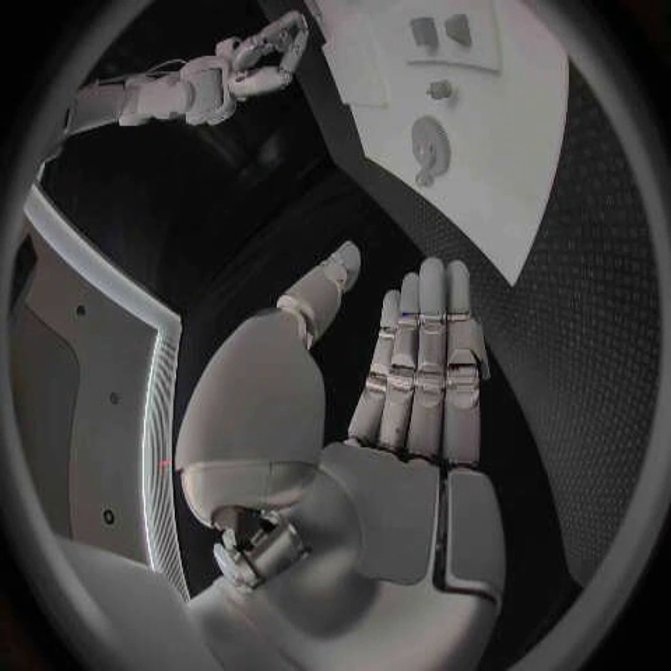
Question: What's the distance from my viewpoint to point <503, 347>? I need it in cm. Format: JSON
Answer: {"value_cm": 22.0}

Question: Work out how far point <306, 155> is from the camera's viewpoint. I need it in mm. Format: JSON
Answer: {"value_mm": 725}

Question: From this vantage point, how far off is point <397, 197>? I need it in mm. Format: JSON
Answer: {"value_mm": 350}

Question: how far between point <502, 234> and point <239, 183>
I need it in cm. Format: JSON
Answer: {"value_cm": 92.2}

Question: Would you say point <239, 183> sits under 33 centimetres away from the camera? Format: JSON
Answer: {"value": false}

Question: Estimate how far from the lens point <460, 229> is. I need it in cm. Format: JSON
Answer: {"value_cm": 20.8}

